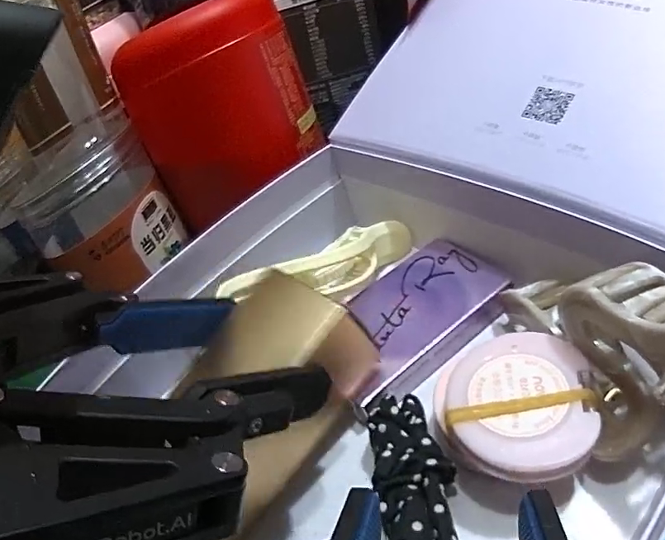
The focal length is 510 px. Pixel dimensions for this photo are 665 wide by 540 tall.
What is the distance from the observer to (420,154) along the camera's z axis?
231 millimetres

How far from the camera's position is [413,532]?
0.445ft

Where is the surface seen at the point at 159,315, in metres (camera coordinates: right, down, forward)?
(-0.063, 0.014, 0.175)

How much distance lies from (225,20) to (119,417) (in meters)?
0.206

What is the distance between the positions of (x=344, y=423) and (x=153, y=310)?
0.089 meters

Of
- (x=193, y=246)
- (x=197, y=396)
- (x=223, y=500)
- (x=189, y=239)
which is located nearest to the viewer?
(x=223, y=500)

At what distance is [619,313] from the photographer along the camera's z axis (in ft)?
0.432

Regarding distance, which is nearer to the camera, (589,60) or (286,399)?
(286,399)

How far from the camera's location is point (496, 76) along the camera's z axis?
0.223 m

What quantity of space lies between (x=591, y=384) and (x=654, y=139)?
0.337ft

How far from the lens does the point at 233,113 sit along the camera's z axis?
0.848 feet

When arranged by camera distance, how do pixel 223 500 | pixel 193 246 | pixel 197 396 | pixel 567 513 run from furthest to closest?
pixel 193 246 > pixel 567 513 > pixel 197 396 > pixel 223 500

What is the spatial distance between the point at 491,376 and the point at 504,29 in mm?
181

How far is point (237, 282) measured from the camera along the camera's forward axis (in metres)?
0.209

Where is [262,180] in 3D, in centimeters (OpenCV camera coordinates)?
(-4.0, -5.0, 28.0)

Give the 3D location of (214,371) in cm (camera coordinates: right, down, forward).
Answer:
(-4.5, 3.6, 18.4)

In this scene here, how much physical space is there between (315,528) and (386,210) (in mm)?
164

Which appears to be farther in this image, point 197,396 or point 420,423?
point 420,423

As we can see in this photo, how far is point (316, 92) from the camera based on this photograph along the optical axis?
33.8 centimetres

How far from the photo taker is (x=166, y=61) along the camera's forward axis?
0.781 feet

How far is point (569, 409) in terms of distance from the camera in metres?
0.141

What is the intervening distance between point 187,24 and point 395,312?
0.181 meters

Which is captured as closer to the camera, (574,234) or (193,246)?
(574,234)
